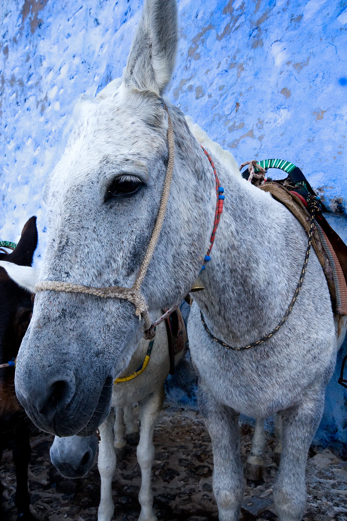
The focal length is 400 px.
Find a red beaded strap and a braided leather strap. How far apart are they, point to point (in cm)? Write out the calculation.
Red beaded strap: pixel (218, 205), depth ≈ 78.7 cm
Braided leather strap: pixel (312, 214), depth ≈ 107.7 cm
Difference across the image ≈ 28.7 cm
Depth difference = 107.7 - 78.7 = 29.0 cm
Distance = sqrt(difference across the image^2 + depth difference^2) = sqrt(28.7^2 + 29.0^2) = 40.8 cm
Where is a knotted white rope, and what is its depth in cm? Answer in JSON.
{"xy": [146, 262], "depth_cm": 66.1}
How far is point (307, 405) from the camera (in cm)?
95.5
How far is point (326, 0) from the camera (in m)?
1.513
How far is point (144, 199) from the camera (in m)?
0.670
